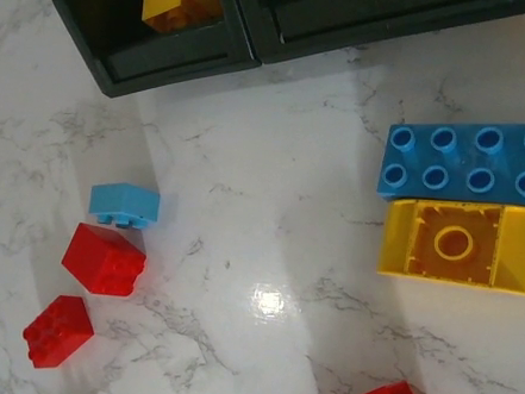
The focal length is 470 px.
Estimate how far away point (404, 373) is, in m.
0.203
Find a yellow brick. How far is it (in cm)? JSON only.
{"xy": [467, 245], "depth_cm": 17.8}
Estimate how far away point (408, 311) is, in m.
0.206
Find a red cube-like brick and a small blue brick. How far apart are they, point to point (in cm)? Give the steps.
Red cube-like brick: pixel (104, 257), depth ≈ 28.5 cm
Small blue brick: pixel (124, 205), depth ≈ 28.4 cm
Gap across the image ≈ 3.4 cm
Depth gap = 28.5 − 28.4 = 0.1 cm
Total distance = √(gap across the image² + depth gap²) = √(3.4² + 0.1²) = 3.4 cm
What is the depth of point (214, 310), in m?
0.269
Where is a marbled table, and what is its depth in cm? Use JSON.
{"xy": [276, 305], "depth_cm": 24.5}
